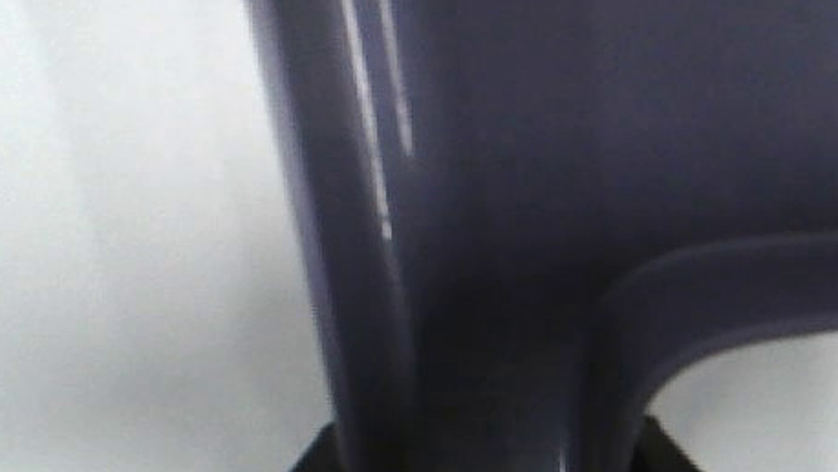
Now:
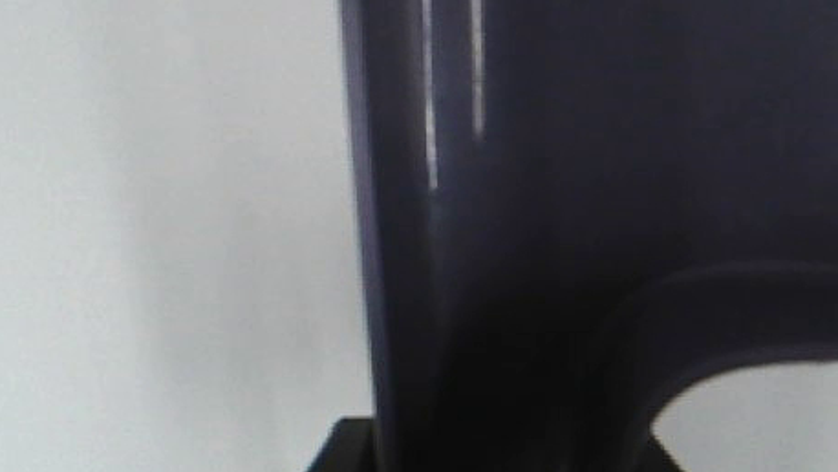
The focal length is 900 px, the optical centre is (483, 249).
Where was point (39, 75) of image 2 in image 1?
out of view
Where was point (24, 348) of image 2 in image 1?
out of view
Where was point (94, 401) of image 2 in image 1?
out of view
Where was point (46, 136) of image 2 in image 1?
out of view
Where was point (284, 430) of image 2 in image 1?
[89, 469]
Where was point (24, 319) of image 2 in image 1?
out of view
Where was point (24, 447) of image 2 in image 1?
out of view
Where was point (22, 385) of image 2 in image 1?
out of view
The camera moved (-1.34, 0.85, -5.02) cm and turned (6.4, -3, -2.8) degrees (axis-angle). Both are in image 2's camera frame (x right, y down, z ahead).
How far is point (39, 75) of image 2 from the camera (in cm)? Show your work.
In image 1: out of view, so can't triangulate
Depth by eye: about 17.4 cm
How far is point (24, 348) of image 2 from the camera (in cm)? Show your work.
In image 1: out of view, so can't triangulate
Depth by eye: about 18.7 cm
